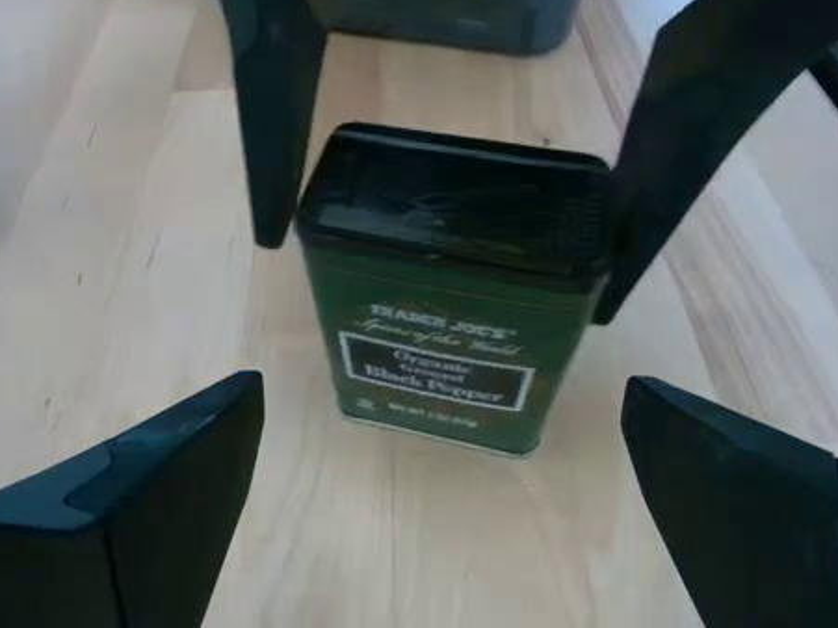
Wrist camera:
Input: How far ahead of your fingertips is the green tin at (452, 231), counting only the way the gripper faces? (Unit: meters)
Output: 0.009 meters
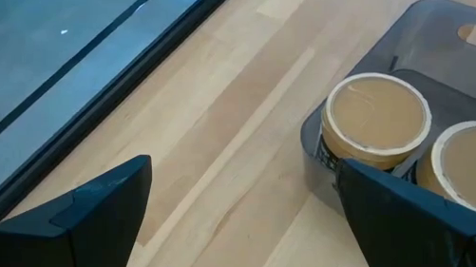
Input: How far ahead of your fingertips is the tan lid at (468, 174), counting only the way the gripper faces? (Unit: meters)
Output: 0.043 meters
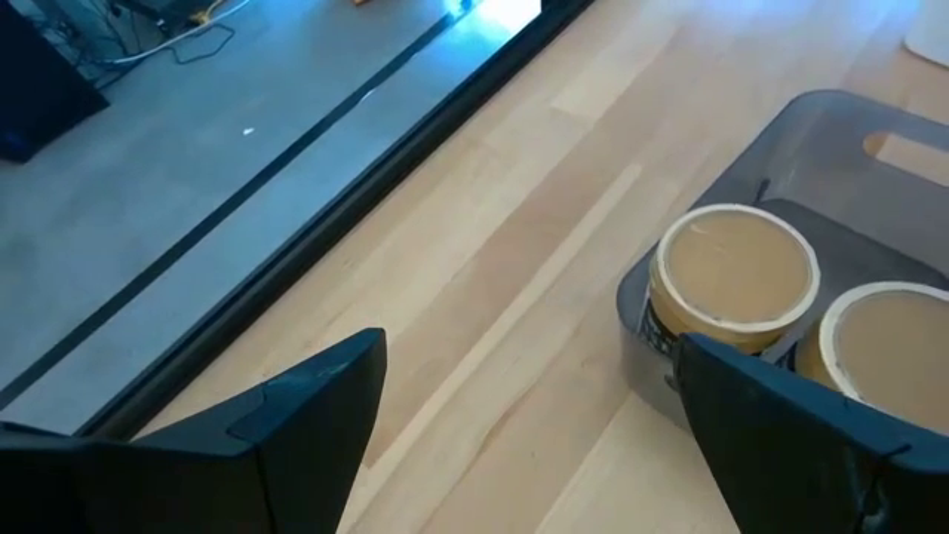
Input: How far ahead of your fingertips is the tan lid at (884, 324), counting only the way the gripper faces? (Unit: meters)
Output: 0.054 meters
